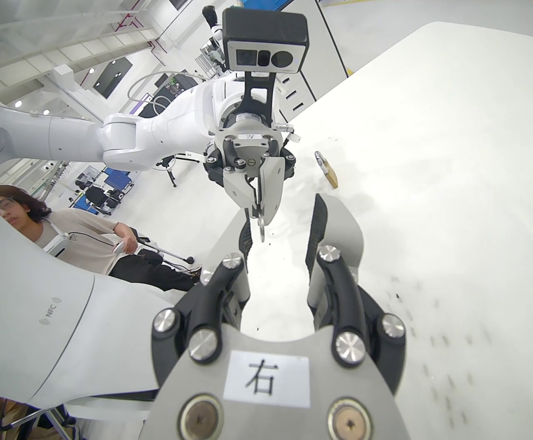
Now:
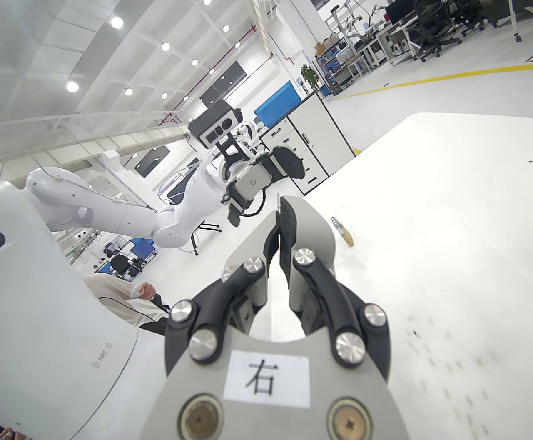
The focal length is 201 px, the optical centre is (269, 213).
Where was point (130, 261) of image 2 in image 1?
[107, 192]
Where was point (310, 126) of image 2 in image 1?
hidden
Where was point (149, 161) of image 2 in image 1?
[109, 77]
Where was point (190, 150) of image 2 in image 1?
[156, 63]
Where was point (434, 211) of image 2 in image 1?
[444, 150]
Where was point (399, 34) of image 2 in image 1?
out of view
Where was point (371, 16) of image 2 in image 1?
out of view
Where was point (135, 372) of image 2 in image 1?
[94, 322]
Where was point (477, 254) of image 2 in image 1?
[490, 211]
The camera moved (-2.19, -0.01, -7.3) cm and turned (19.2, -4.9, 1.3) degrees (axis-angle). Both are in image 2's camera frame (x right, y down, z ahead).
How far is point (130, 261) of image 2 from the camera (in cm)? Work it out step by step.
Same point in image 1: (107, 192)
Lens distortion: too large to triangulate
Depth by eye ≈ 428.9 cm
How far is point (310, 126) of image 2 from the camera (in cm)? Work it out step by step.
Same point in image 1: hidden, so can't triangulate
Depth by eye ≈ 221.6 cm
